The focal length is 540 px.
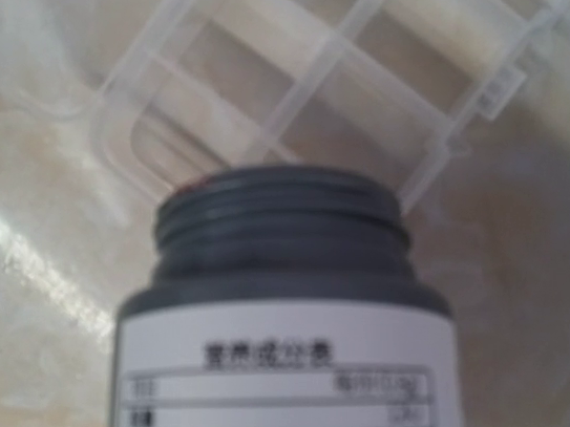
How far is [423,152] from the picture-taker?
0.395 ft

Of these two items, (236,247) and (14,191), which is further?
(14,191)

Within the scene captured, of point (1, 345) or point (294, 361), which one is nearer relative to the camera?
point (294, 361)

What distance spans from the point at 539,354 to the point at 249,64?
0.323 ft

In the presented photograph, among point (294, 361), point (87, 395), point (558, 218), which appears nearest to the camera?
point (294, 361)

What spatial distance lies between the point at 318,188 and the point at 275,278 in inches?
0.64

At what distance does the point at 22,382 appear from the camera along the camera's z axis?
5.55 inches

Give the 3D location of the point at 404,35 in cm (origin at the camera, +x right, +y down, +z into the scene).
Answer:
(2.8, -4.1, 11.9)

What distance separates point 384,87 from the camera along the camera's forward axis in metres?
0.120

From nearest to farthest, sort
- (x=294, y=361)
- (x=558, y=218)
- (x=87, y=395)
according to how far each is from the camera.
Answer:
(x=294, y=361) → (x=558, y=218) → (x=87, y=395)

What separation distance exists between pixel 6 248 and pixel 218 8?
8.6 centimetres

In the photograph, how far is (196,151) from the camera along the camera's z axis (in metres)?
0.128

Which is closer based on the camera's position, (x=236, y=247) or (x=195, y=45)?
(x=236, y=247)

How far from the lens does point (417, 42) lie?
119mm

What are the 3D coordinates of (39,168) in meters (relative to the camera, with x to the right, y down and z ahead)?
(-0.065, -0.012, 0.134)

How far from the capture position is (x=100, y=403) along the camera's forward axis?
138 mm

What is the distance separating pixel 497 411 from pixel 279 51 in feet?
0.336

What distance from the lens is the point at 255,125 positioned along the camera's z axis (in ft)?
0.411

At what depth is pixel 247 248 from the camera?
6.7 cm

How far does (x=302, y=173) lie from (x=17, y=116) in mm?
100

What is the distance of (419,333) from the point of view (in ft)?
0.207

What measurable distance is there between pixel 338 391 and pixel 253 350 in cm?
1.0

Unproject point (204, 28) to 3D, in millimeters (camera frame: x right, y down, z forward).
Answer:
(-19, -45, 125)
